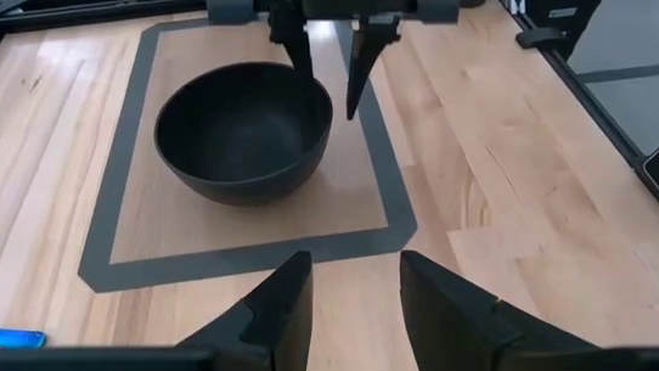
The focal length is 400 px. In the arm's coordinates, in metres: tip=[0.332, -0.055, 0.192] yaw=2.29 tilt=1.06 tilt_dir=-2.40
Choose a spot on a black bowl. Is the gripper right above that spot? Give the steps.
Black bowl: pixel (240, 125)
Spot straight below the gripper: below the picture
Gap right in the picture: about -0.098 m
Gap up in the picture: about 0.248 m
Picture right, in the arm's axes = (cos(yaw), sin(yaw)) = (cos(2.29), sin(2.29)) = (-0.659, 0.752)
Picture up, in the arm's axes = (-sin(yaw), cos(yaw)) = (-0.752, -0.659)
Move = gap right * picture right + gap up * picture up = -0.098 * (-0.659, 0.752) + 0.248 * (-0.752, -0.659) = (-0.122, -0.237) m
Goal = tip + move = (0.332, -0.055) + (-0.122, -0.237) = (0.210, -0.292) m
Length of the move = sqrt((-0.122)^2 + (-0.237)^2) = 0.267 m
Lined up (within 0.02 m)? 0.267 >= 0.02, so no
